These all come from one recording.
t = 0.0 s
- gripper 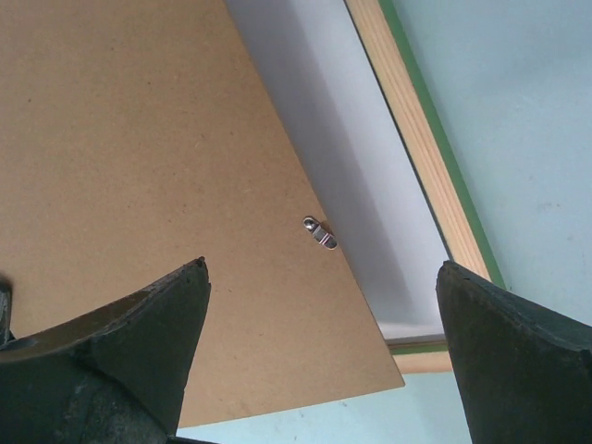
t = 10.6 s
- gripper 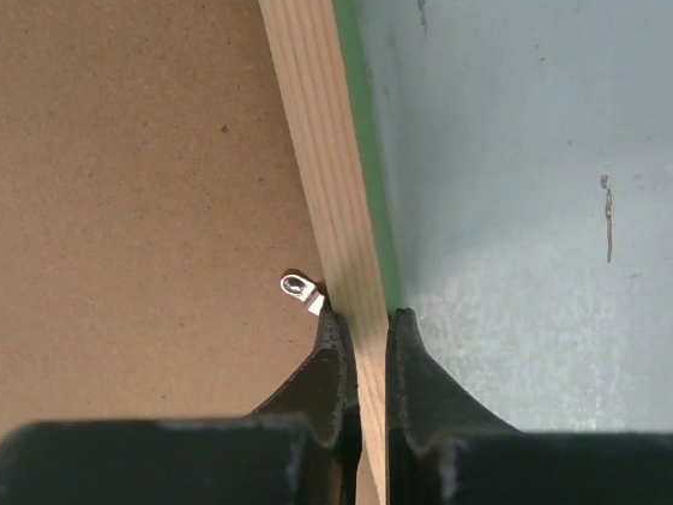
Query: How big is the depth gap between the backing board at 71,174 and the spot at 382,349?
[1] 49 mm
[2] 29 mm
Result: 1
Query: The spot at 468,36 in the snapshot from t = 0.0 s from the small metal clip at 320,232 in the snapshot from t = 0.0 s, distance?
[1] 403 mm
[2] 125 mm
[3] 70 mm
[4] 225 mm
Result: 2
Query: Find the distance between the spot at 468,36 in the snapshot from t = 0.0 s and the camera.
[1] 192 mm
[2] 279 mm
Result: 1
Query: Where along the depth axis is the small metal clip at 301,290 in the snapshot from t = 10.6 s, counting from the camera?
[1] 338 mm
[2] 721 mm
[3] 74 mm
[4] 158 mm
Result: 4
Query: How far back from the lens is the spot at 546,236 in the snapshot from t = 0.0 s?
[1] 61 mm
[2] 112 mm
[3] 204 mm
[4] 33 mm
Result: 3
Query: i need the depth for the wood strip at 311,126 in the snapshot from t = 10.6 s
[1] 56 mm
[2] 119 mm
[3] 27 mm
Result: 2
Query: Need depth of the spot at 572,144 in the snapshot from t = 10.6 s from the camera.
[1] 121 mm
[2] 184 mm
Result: 1
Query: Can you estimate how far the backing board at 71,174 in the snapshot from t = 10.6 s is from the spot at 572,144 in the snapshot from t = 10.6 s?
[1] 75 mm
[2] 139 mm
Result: 2
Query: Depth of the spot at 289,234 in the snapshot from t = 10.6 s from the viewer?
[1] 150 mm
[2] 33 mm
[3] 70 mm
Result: 1
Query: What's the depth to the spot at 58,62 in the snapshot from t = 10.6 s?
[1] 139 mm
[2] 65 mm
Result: 1
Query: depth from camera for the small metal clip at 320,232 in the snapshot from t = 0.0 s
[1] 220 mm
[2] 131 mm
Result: 1
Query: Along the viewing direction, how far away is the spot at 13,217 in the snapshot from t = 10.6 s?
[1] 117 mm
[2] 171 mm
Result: 2
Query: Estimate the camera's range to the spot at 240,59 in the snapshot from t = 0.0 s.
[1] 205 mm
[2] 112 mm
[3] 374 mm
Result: 1
